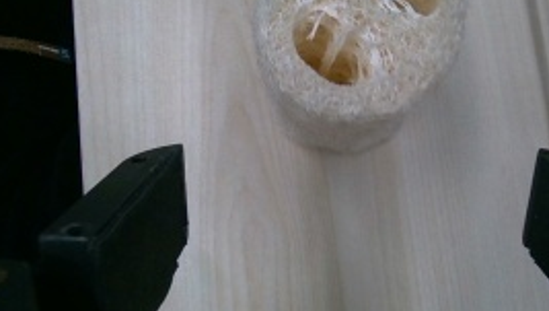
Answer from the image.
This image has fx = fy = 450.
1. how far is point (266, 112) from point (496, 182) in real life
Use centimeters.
Straight line: 10.5 cm.
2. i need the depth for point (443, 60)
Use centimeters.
Depth: 12.1 cm.
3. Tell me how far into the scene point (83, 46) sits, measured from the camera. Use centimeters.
Close to 20.6 cm.
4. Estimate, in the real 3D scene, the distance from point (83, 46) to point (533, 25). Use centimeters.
roughly 20.4 cm
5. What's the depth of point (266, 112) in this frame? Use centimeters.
Point (266, 112) sits about 19.7 cm away.
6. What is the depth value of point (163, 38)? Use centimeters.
Point (163, 38) sits about 20.4 cm away.
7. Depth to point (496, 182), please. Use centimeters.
Looks like 18.8 cm.
